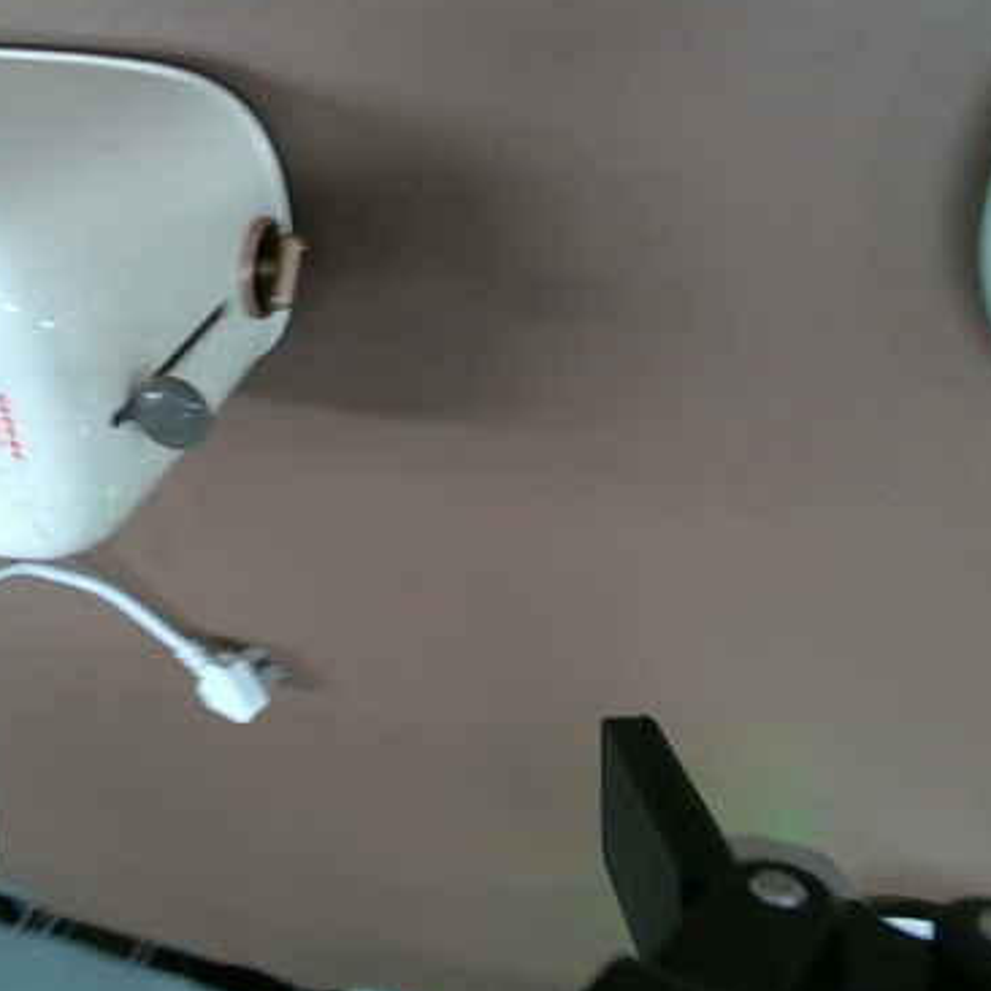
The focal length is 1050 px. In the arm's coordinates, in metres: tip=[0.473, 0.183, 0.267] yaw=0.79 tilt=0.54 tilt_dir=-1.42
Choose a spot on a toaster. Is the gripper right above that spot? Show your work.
Toaster: pixel (6, 220)
Going straight down, the gripper lands at: (597, 122)
Offset right in the image ≈ -0.145 m
Offset up in the image ≈ 0.006 m (measured in the arm's xy plane; from this camera angle, the point appears below the landing spot)
Image right, in the arm's axes = (cos(yaw), sin(yaw)) = (cos(0.79), sin(0.79)) = (0.704, 0.710)
Image up, in the arm's axes = (-sin(yaw), cos(yaw)) = (-0.710, 0.704)
Move = offset right · image right + offset up · image up = -0.145 · (0.704, 0.710) + 0.006 · (-0.710, 0.704) = (-0.106, -0.099) m
Target = tip + move = (0.473, 0.183) + (-0.106, -0.099) = (0.367, 0.084) m
Distance to move = √((-0.106)² + (-0.099)²) = 0.145 m
Lined up (within 0.02 m)? 0.145 ≥ 0.02, so no
